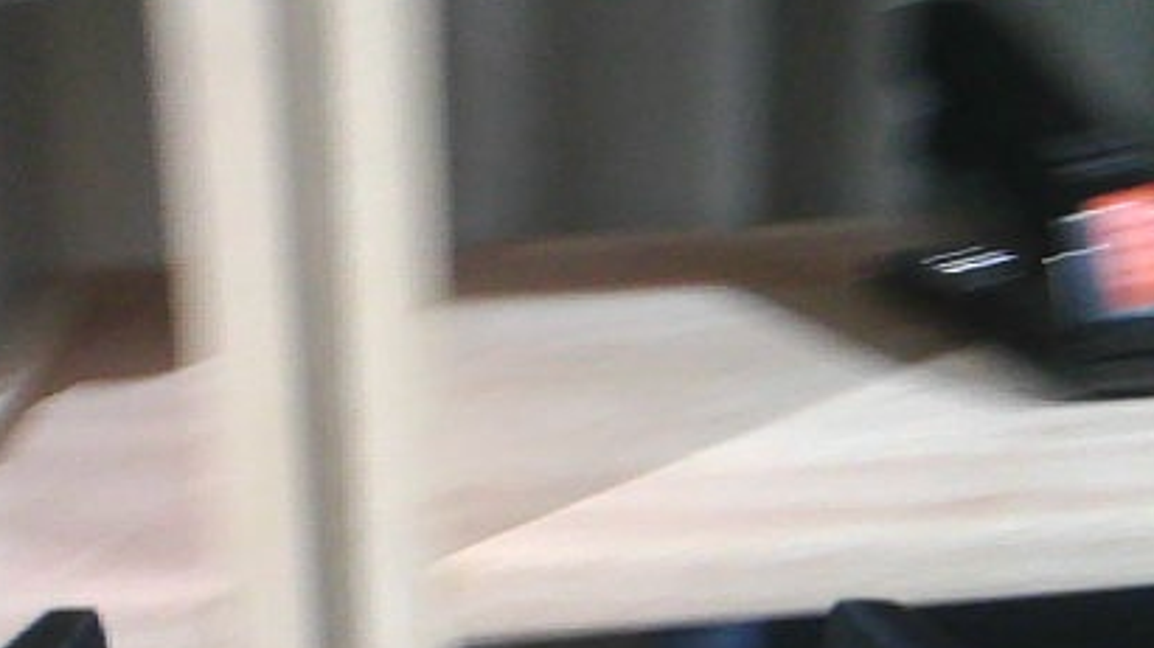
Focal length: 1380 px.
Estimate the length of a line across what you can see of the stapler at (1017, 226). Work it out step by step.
Actual size ≈ 7.1 cm
Edge pixels: (939, 310), (1110, 127)
Apparent size = √((1110 − 939)² + (310 − 127)²) = 250 px
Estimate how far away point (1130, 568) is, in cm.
28.4
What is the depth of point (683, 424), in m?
0.333
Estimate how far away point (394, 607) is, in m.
0.268
